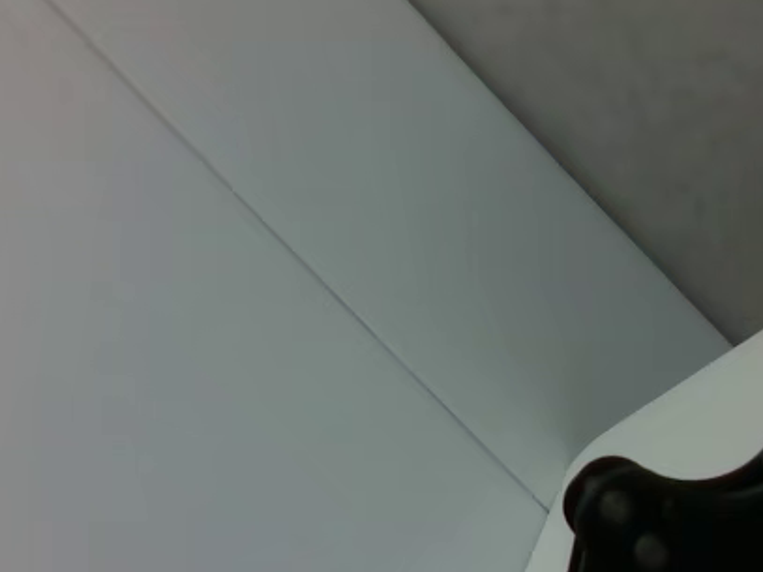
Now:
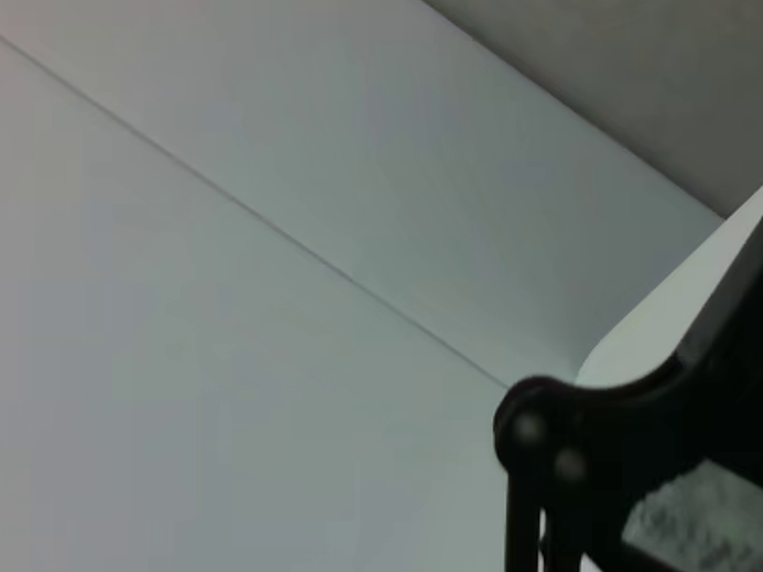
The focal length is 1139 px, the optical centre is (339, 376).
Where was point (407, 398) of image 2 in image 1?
[404, 459]
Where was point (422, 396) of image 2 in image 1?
[419, 460]
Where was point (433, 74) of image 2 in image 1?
[478, 152]
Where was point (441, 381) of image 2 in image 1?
[439, 448]
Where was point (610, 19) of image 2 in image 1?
[655, 132]
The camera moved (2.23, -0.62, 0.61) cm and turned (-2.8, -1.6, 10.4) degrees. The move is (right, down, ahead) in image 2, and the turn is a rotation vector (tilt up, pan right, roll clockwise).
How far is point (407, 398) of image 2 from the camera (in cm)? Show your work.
In image 1: (404, 459)
Lens distortion: small
With the camera's turn undone = (404, 459) rotated by (2.8, 1.6, -10.4) degrees = (445, 388)
Disparity in x = 445 - 407 = 38 px
Pixels from centre = 445 - 339 = 106 px
Depth = (focal length * move right - pixels from centre * move ahead) / disparity = (1139 * 2.23 - 106 * 0.61) / 38 = (2539.97 - 64.66) / 38 = 2475.31 / 38 = 65.1 cm
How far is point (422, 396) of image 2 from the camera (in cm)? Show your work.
In image 1: (419, 460)
Lens distortion: small
With the camera's turn undone = (419, 460) rotated by (2.8, 1.6, -10.4) degrees = (460, 386)
Disparity in x = 460 - 422 = 38 px
Pixels from centre = 460 - 339 = 121 px
Depth = (focal length * move right - pixels from centre * move ahead) / disparity = (1139 * 2.23 - 121 * 0.61) / 38 = (2539.97 - 73.81) / 38 = 2466.16 / 38 = 64.9 cm
